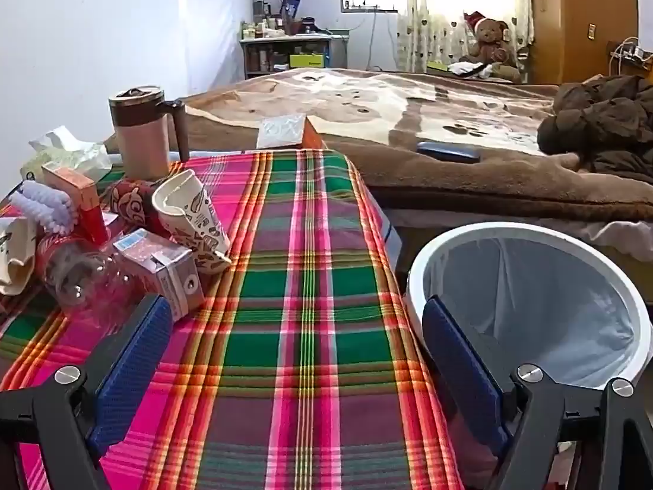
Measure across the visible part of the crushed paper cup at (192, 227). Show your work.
Actual size ≈ 9.4 cm
Edge pixels: (169, 177), (215, 273)
Size in pixels = √((215 − 169)² + (273 − 177)²) = 106 px
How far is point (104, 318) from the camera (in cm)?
23.4
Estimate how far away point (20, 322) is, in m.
0.25
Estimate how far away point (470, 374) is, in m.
0.08
